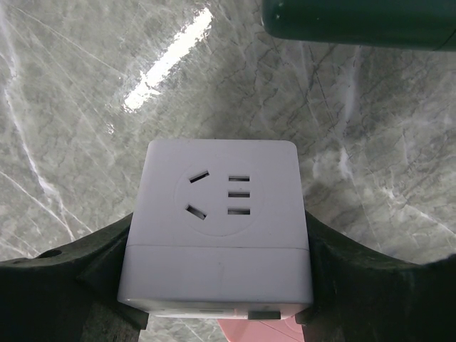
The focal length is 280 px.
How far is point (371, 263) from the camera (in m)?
0.064
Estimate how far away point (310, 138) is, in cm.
14.9
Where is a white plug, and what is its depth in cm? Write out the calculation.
Location: (217, 249)
Opposite edges: (130, 228), (306, 230)
Span in the image = √((306 − 130)² + (230 − 228)²) = 176 px
Real span ≈ 5.8 cm
Distance from the camera = focal length × real span ÷ span in the image = 280 × 5.8 ÷ 176 = 9.2 cm
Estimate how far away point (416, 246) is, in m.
0.185
